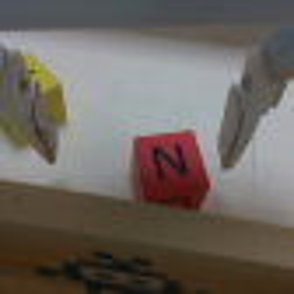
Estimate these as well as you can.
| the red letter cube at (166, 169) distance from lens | 18.7 centimetres |
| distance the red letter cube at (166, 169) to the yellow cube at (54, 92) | 8.2 centimetres |
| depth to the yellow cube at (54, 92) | 21.5 centimetres |
